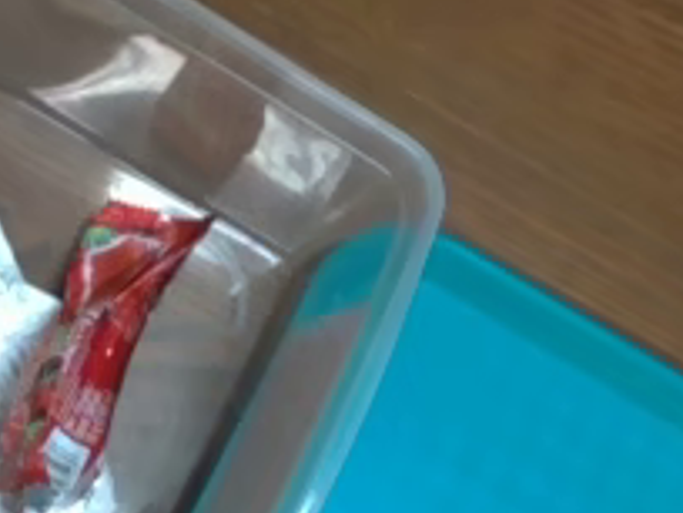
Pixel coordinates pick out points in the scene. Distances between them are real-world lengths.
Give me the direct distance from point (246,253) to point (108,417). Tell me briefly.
Around 9.5 centimeters, point to point.
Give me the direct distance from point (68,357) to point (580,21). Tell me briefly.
Around 28.8 centimeters, point to point.
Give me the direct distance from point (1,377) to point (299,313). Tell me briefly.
Around 10.7 centimeters, point to point.
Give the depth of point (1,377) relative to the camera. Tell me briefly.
Roughly 34.6 centimeters.
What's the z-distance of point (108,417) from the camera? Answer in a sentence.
I'd say 35.1 centimeters.
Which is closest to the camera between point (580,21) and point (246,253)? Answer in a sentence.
That's point (246,253).
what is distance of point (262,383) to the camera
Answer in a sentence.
It's 38.4 centimeters away.
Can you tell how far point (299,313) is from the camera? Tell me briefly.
Approximately 38.9 centimeters.
